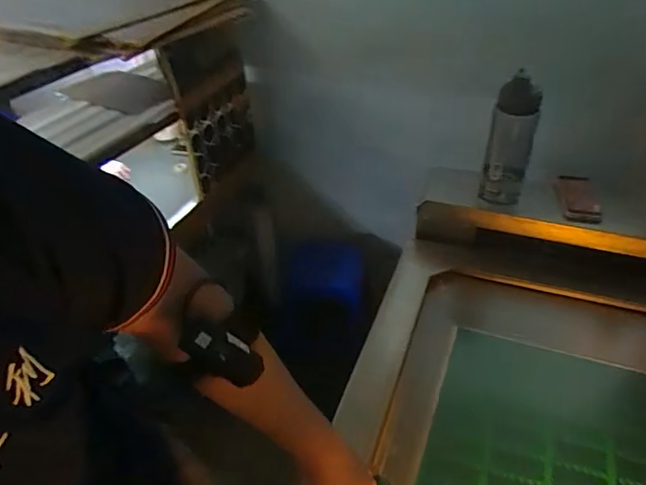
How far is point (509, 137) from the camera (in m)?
0.91
